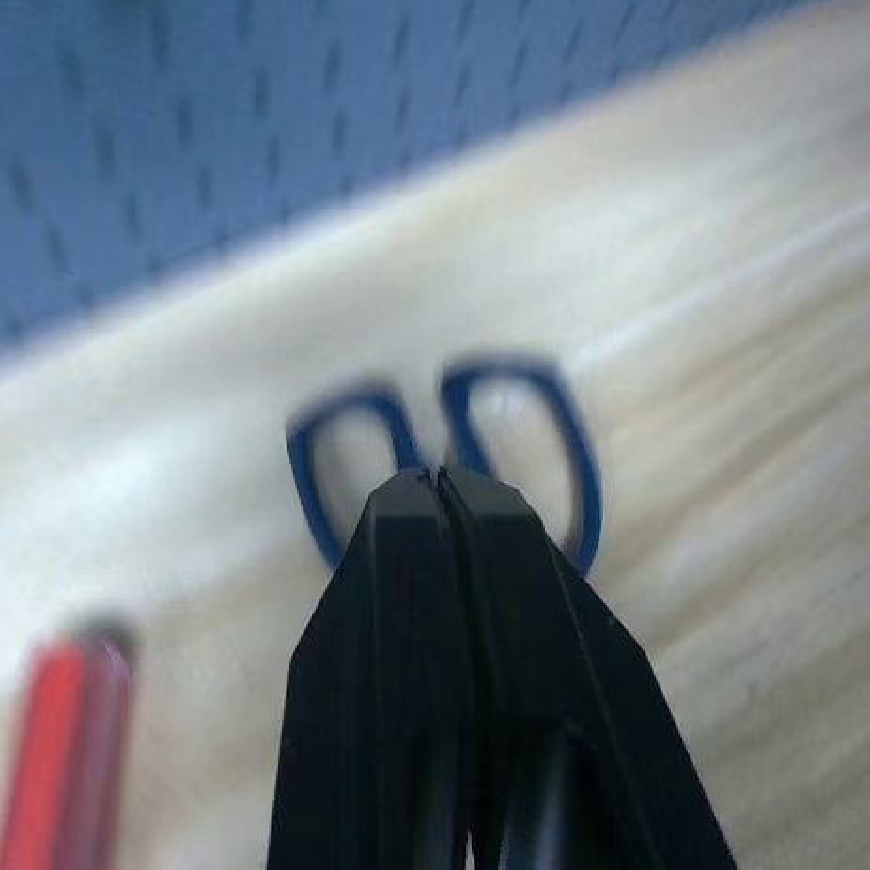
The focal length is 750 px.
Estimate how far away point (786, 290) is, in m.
0.24
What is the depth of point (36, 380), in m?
0.25
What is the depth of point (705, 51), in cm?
29.1
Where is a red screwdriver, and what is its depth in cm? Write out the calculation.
Position in the image: (57, 758)
Endpoints: (16, 748), (120, 764)
Apparent size = sqrt((120 - 16)^2 + (764 - 748)^2) = 105 px
Real size ≈ 2.5 cm
Distance = focal length * real size / apparent size = 750 * 2.5 / 105 = 17.9 cm
